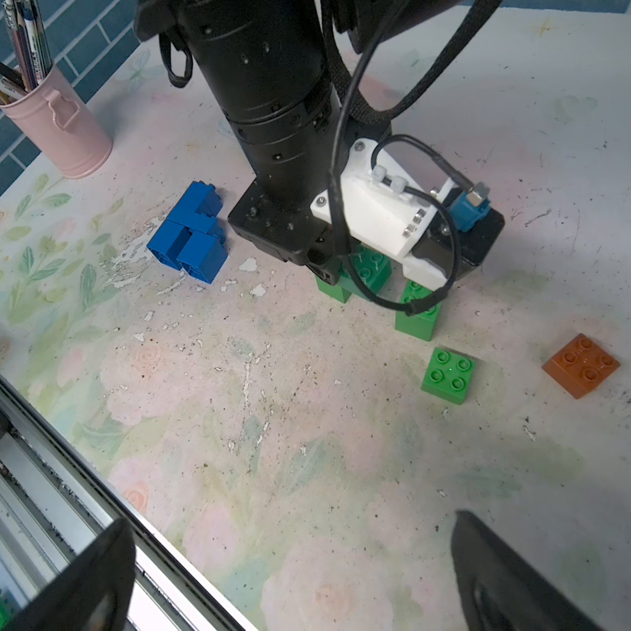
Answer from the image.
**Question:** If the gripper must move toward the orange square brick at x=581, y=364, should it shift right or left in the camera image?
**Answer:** right

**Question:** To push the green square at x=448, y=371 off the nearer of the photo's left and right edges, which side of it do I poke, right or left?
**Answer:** left

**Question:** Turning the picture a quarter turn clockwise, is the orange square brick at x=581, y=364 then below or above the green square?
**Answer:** below

